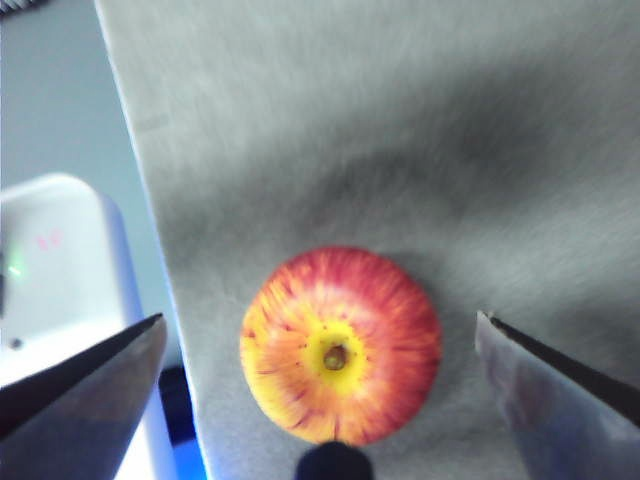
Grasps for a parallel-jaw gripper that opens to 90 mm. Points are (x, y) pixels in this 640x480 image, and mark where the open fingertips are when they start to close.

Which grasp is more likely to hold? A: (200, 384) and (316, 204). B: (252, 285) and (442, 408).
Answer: B

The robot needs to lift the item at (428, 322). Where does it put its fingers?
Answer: [[319, 462], [363, 235]]

